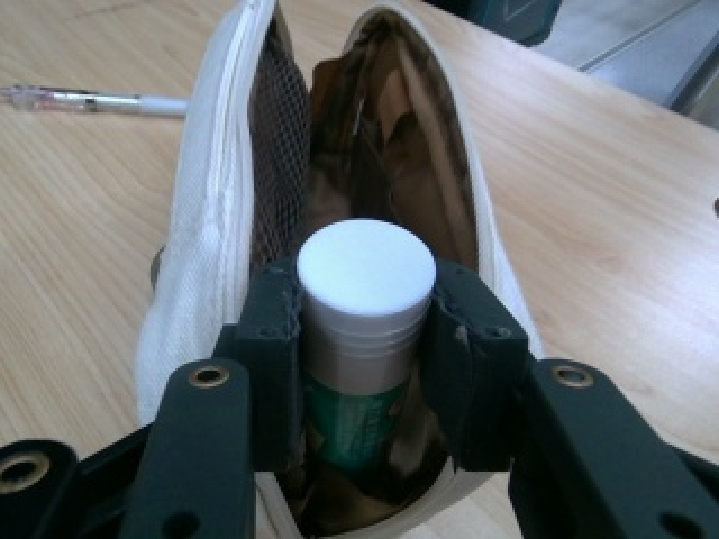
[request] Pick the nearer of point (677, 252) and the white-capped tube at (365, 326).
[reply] the white-capped tube at (365, 326)
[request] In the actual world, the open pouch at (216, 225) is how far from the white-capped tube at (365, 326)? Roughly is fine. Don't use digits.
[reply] four centimetres
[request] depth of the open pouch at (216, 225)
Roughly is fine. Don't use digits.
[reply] ten centimetres
